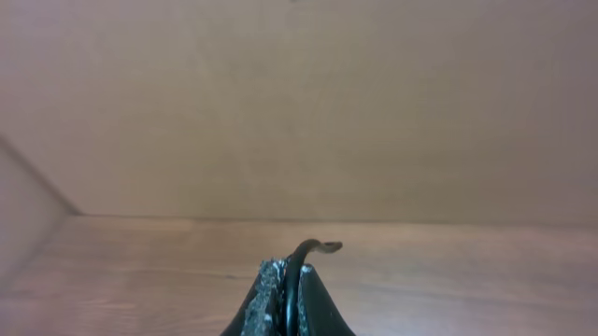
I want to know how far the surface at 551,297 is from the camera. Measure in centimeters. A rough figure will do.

53

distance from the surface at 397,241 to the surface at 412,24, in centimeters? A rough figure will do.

45

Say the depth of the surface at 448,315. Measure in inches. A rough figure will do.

22

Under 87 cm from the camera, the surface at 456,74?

Yes.

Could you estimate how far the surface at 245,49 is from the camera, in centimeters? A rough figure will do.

51

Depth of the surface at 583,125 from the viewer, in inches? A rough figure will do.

19

